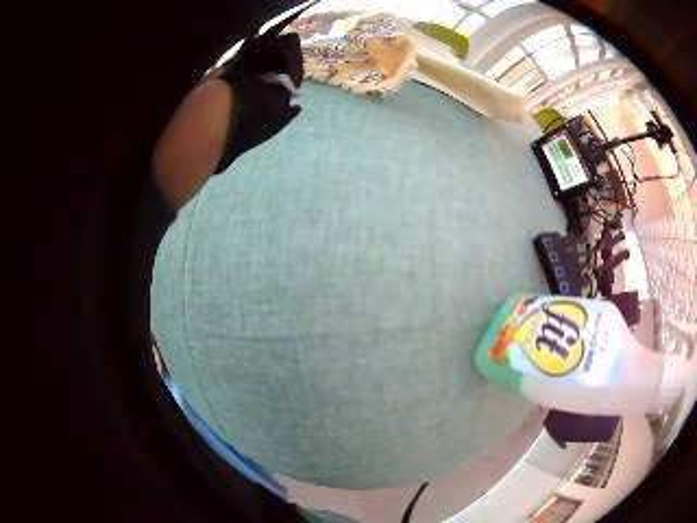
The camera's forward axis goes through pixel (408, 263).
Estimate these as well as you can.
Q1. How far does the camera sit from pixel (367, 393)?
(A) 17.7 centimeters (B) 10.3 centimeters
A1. B

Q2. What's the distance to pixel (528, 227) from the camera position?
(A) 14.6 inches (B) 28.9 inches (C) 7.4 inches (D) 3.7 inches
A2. C

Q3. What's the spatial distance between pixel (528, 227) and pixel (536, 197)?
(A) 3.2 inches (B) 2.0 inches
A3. A

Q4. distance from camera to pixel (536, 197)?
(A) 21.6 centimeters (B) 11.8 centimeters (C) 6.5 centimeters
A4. A

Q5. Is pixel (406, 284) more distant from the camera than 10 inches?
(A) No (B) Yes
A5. A

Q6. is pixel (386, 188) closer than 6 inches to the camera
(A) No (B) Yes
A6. B

